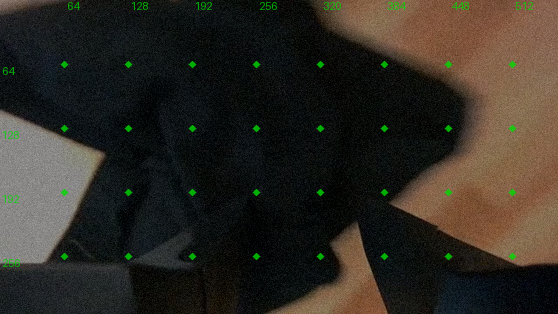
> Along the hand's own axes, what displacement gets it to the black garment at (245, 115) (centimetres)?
left: 2.6cm; up: 3.1cm; forward: 3.1cm
